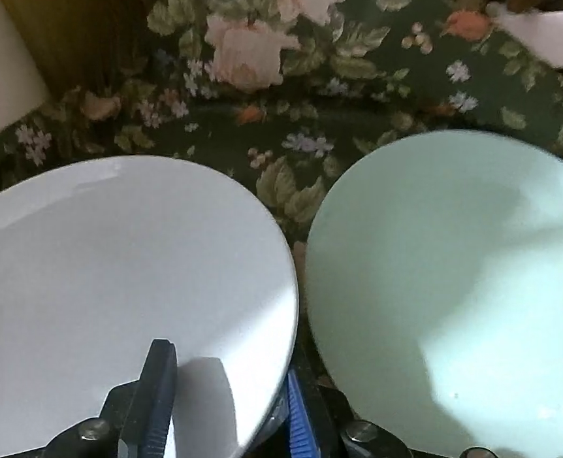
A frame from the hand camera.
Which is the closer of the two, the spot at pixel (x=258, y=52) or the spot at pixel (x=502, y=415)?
It looks like the spot at pixel (x=502, y=415) is nearer.

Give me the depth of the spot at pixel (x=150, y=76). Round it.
Roughly 0.27 m.

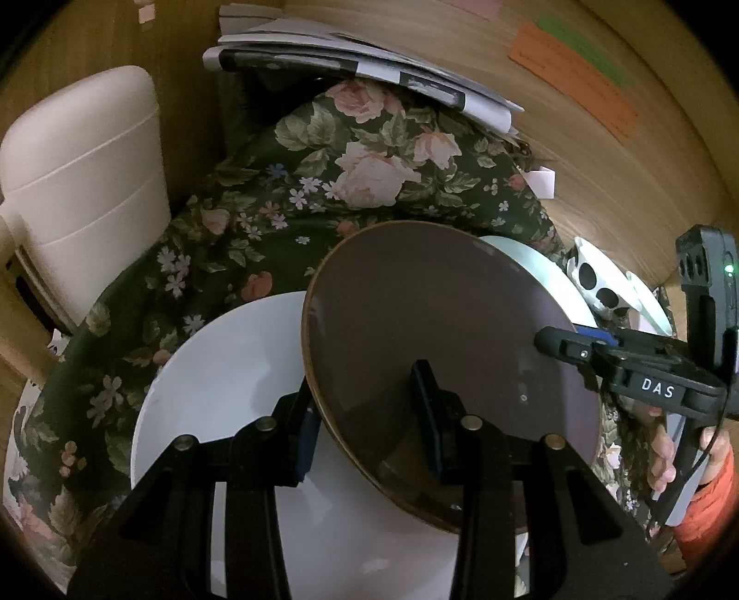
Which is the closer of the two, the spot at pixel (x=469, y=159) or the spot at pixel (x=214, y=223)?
It looks like the spot at pixel (x=214, y=223) is nearer.

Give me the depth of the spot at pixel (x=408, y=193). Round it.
Roughly 0.20 m.

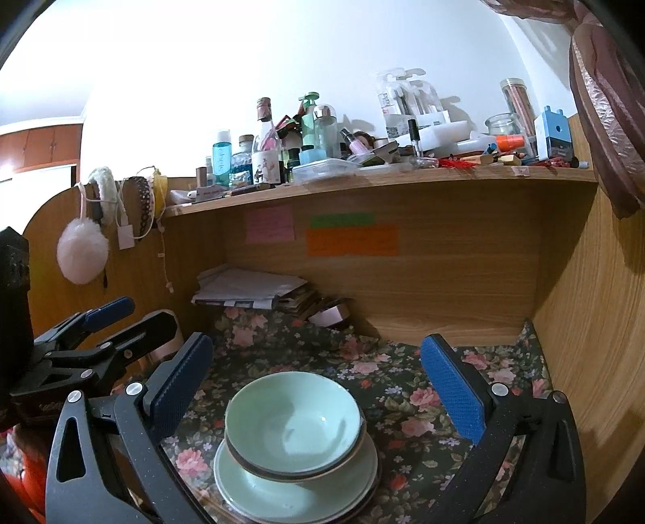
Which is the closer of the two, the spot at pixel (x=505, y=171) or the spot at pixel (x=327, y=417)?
It looks like the spot at pixel (x=505, y=171) is nearer.

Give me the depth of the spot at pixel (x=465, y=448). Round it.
Roughly 0.22 m.

